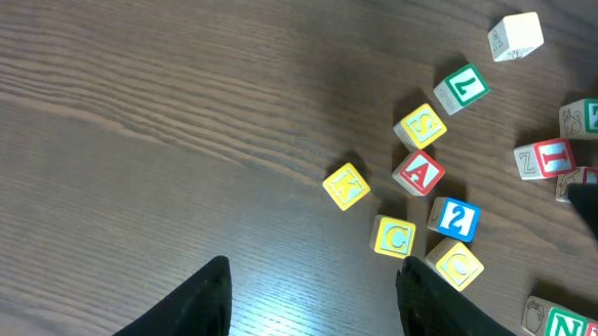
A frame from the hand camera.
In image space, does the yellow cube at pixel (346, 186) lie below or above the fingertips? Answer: above
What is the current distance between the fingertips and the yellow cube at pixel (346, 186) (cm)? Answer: 18.8
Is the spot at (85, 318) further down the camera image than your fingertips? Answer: yes
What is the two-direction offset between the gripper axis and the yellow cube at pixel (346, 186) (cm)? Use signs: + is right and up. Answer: [3.0, -7.3]
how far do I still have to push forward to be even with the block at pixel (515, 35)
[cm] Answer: 23.7
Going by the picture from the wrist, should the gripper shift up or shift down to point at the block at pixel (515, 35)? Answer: up
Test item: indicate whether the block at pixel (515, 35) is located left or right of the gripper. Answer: right
